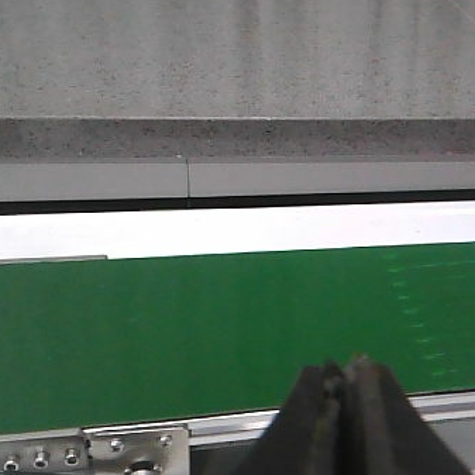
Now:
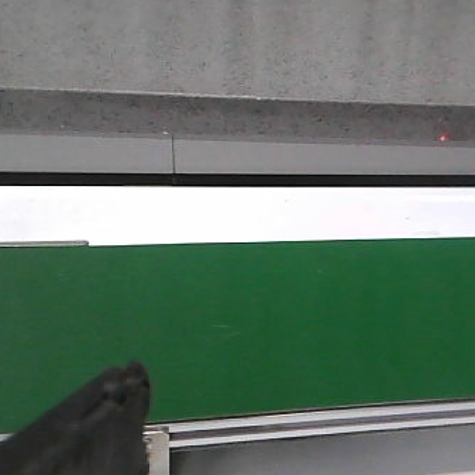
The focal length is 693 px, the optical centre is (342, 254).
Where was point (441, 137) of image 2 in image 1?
[448, 151]
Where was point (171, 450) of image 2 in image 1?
[191, 448]
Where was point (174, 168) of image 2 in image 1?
[188, 192]
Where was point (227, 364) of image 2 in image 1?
[242, 365]
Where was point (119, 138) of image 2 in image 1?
[134, 163]
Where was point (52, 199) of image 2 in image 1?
[72, 224]
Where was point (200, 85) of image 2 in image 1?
[212, 109]
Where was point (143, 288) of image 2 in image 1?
[159, 297]
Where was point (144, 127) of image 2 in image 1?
[158, 151]
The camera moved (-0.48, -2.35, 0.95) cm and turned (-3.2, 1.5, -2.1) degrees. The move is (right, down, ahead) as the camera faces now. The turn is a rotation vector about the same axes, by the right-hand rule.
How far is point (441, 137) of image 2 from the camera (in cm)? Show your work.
In image 1: (448, 151)
Lens distortion: small
Without the rotation = (448, 151) rotated by (3.2, -1.5, 2.1) degrees = (435, 115)
Shift in y = 115 − 137 = -22 px
Pixels from centre = 115 − 254 = -139 px
Depth = (focal length × move down − pixels from centre × move ahead) / shift = (693 × (-2.35) − (-139) × 0.95) / (-22) = (-1628.55 − (-132.05)) / (-22) = -1496.5 / (-22) = 68.0 cm
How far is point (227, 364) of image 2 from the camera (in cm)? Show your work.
In image 1: (242, 365)
Lens distortion: small
Without the rotation = (242, 365) rotated by (3.2, -1.5, 2.1) degrees = (221, 322)
Shift in y = 322 − 364 = -42 px
Pixels from centre = 322 − 254 = 68 px
Depth = (focal length × move down − pixels from centre × move ahead) / shift = (693 × (-2.35) − 68 × 0.95) / (-42) = (-1628.55 − 64.6) / (-42) = -1693.15 / (-42) = 40.3 cm
